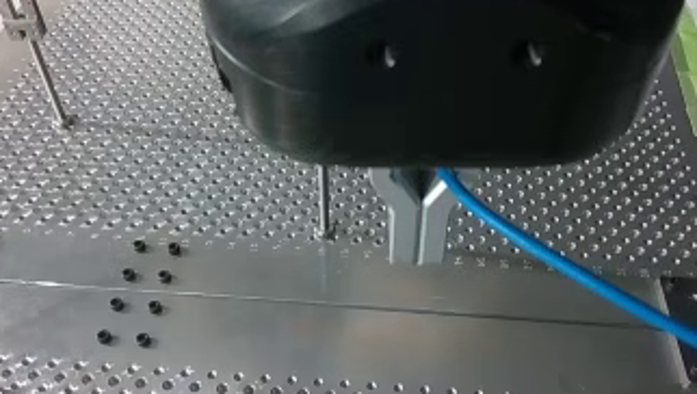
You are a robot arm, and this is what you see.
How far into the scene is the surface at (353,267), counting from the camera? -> Estimated at 568 millimeters.
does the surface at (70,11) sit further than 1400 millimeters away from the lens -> no
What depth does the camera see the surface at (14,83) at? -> It's 729 millimeters away.
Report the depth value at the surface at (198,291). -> The surface at (198,291) sits about 549 millimeters away.
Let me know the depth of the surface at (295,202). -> About 618 millimeters.
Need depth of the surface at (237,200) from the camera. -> The surface at (237,200) sits about 619 millimeters away.
